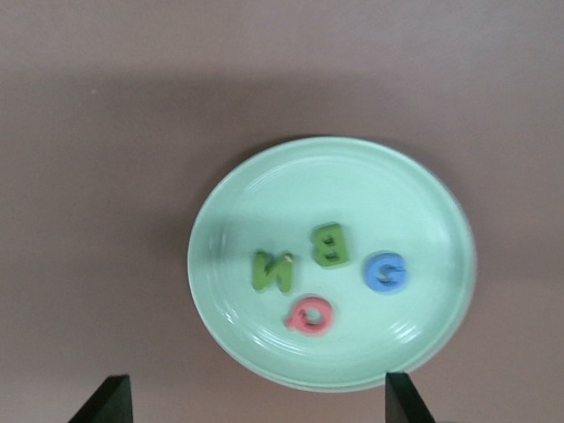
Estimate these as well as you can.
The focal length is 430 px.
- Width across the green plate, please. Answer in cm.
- Roughly 19.8 cm.
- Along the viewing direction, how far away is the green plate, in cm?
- Roughly 30.0 cm.
